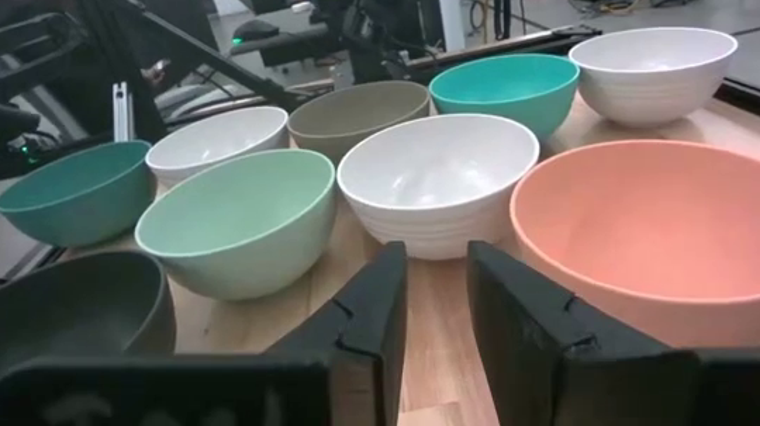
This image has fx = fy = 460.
forward distance from the jaw tips along the gripper's axis to the orange bowl at (x=673, y=253) - 0.170 meters
TCP lateral offset to the orange bowl at (x=673, y=253) - 0.176 meters to the right
